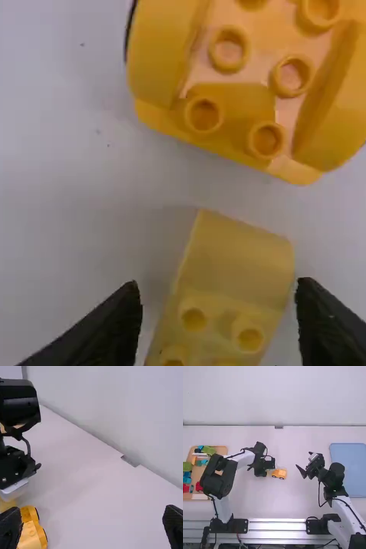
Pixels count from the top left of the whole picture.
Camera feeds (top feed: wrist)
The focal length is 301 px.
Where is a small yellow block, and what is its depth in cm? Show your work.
Location: (236, 264)
Opposite edges: (171, 287), (277, 325)
Size in pixels = sqrt((277 - 171)^2 + (325 - 287)^2) = 113 px
Actual size ≈ 3.2 cm
Depth = focal length * actual size / size in pixels = 301 * 3.2 / 113 = 8.5 cm
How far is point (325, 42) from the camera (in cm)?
6.8
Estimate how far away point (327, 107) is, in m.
0.063
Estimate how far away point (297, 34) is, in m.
0.068
